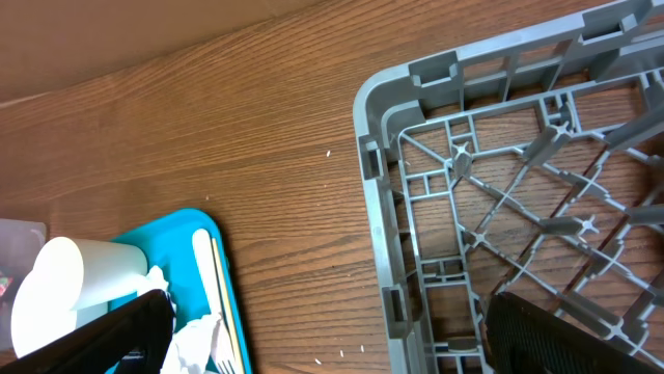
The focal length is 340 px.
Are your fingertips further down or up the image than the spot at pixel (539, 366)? up
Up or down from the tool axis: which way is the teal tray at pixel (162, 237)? down
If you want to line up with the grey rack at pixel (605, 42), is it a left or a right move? right
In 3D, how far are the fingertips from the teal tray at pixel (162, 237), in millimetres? approx. 363 mm
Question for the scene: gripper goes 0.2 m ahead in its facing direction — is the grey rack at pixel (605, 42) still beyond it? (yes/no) no
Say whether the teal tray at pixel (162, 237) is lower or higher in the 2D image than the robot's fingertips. higher
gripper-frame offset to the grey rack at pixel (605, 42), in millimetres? 158 mm right, then 66 mm up, then 138 mm forward
